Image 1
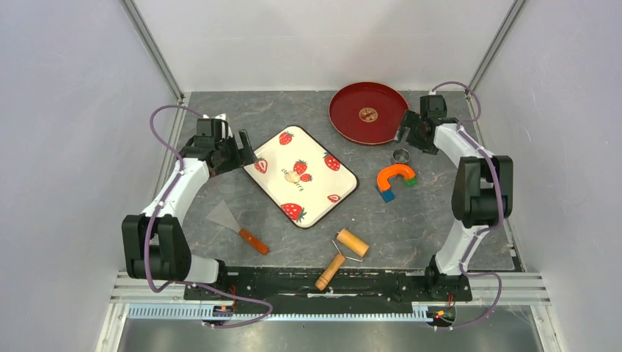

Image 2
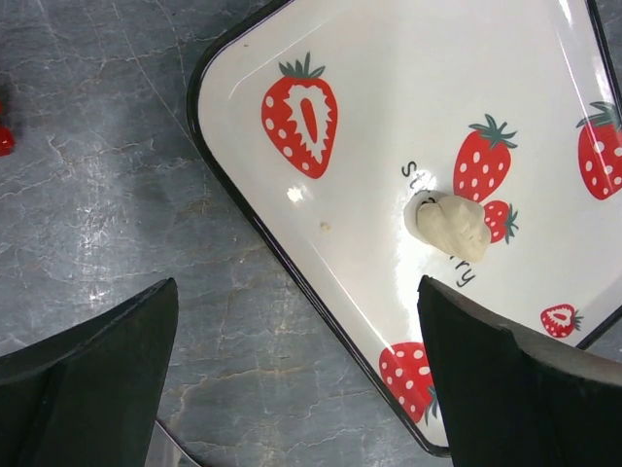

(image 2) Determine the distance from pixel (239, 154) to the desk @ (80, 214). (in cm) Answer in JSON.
{"value_cm": 9.2}
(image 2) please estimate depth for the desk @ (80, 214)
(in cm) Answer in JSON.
{"value_cm": 22.2}
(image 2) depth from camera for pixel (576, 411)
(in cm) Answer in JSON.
{"value_cm": 6.5}
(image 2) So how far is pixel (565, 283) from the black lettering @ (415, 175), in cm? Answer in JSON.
{"value_cm": 17.8}
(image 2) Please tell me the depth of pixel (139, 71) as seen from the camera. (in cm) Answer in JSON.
{"value_cm": 21.5}
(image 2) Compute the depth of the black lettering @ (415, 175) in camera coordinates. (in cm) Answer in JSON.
{"value_cm": 28.1}
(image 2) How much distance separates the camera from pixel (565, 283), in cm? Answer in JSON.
{"value_cm": 35.1}
